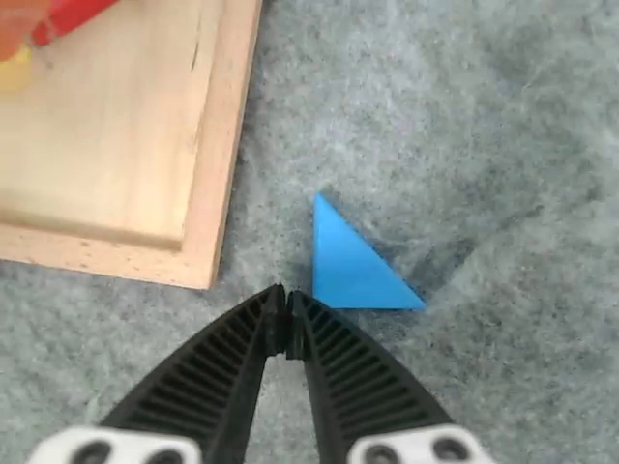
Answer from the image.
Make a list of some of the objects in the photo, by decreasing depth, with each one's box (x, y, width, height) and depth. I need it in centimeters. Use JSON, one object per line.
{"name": "blue triangle block", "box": [312, 193, 113, 116], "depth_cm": 13.0}
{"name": "wooden tray", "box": [0, 0, 261, 288], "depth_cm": 12.9}
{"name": "yellow block", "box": [0, 44, 31, 48], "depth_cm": 12.7}

